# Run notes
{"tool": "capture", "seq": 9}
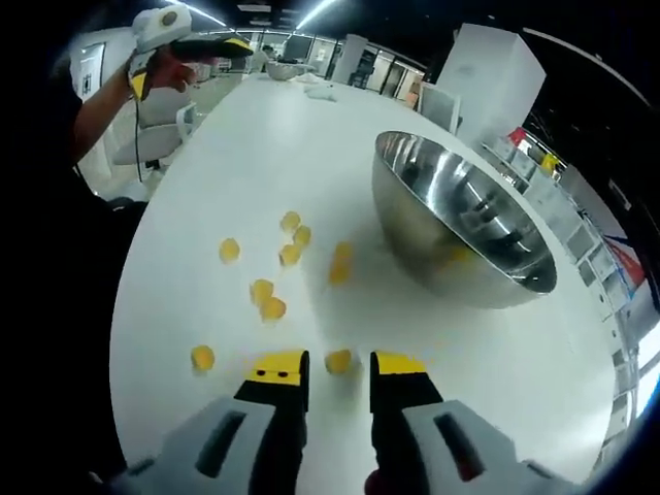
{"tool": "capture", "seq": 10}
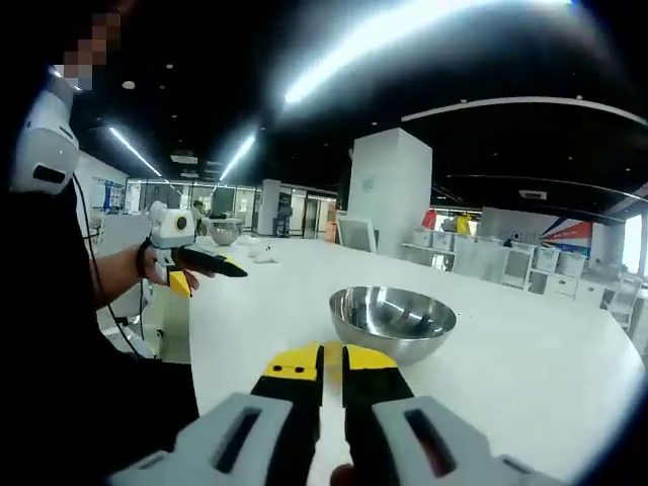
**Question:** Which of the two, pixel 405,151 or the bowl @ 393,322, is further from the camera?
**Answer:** pixel 405,151

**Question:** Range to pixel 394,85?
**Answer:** 2.125 m

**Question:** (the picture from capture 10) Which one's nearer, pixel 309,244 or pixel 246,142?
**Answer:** pixel 309,244

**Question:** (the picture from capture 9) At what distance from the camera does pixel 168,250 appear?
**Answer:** 0.133 m

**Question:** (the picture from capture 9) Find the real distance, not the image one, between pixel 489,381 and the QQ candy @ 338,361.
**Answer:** 0.141 m

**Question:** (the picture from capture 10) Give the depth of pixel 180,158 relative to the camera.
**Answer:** 4.893 m

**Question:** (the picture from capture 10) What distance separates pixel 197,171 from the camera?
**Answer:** 5.612 m

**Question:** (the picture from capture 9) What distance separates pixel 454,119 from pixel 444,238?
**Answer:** 1.374 m

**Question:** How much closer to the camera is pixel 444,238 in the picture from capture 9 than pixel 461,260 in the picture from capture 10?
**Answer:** 2.113 m

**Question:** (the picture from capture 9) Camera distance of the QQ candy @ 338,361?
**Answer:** 0.123 m

